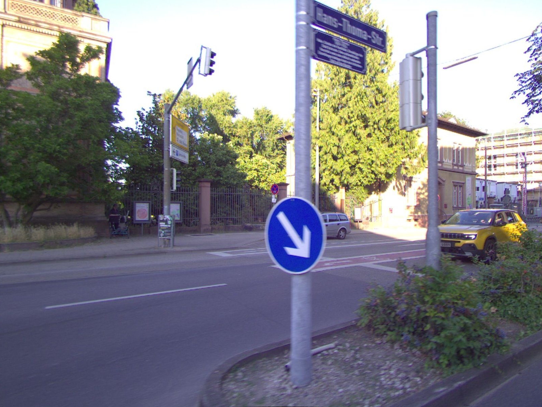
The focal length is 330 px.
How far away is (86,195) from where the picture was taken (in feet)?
50.6

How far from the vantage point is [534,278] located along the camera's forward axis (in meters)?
4.56

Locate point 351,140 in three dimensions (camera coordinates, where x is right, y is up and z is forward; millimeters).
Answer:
(5962, 4474, 24416)

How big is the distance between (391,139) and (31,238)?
21.5 m

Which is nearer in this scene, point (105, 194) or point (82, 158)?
point (82, 158)

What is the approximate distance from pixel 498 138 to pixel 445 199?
54987 millimetres

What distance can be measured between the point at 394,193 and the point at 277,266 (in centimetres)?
2376

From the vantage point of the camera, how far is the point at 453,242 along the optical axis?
30.1 ft

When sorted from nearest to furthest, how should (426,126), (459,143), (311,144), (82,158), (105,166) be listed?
(426,126), (82,158), (105,166), (311,144), (459,143)

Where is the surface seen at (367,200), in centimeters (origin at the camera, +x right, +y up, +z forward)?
(902, 25, 3060)

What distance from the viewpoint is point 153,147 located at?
2398 cm

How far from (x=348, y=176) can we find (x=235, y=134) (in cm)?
2736

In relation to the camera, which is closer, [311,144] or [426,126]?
[426,126]

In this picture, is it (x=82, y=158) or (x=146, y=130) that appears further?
(x=146, y=130)

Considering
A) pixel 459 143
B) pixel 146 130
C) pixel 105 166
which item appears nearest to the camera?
pixel 105 166

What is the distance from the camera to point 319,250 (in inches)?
97.3

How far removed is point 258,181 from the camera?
36.3 meters

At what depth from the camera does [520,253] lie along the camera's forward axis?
589 cm

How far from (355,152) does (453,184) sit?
17.5 metres

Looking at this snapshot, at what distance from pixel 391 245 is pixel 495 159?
76642 mm

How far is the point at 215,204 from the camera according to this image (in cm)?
2310

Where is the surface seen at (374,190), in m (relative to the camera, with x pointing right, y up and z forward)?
(9.42, 1.10, 29.87)

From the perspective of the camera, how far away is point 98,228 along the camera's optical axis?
16938mm
